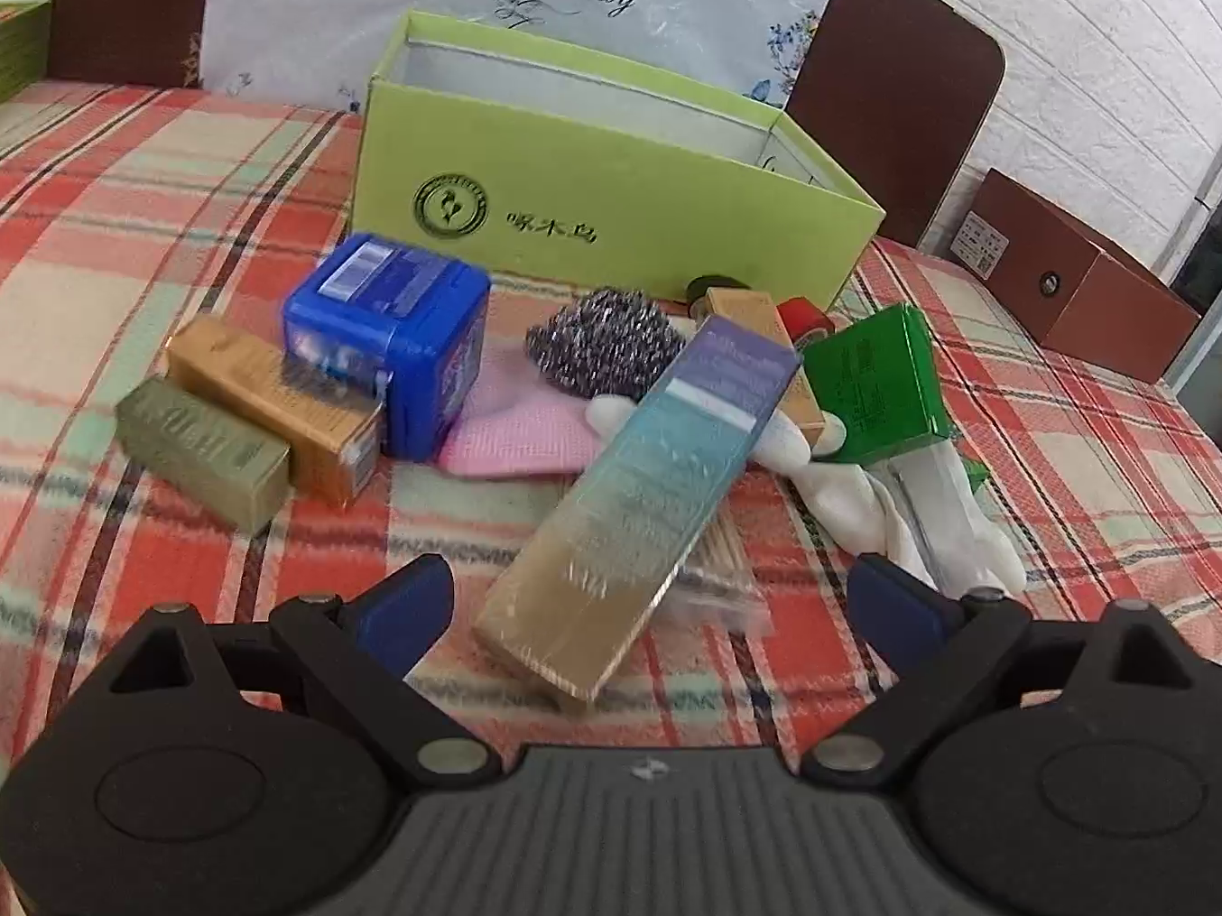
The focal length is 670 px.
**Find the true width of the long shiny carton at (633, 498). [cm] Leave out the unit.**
3.8

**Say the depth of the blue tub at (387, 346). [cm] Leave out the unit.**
18.9

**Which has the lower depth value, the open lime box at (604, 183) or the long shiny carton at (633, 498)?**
long shiny carton

